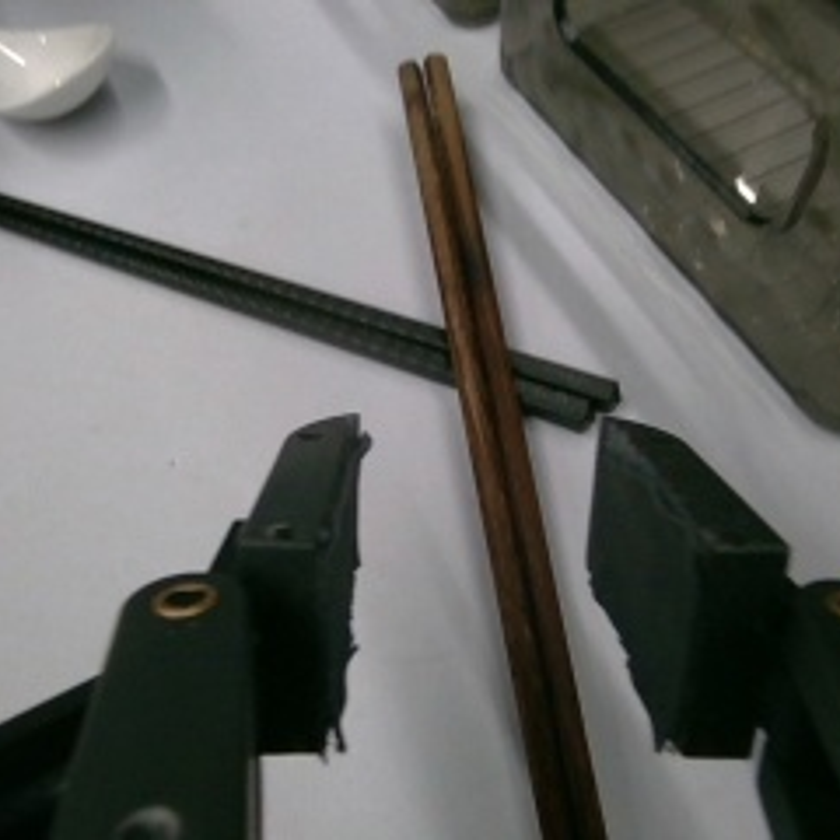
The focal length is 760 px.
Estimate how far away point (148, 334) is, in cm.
19.4
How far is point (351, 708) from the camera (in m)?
0.144
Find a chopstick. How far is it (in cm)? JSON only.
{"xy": [558, 761], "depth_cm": 13.3}
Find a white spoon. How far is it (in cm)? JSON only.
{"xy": [29, 71], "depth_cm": 23.3}
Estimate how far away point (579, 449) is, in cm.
16.7
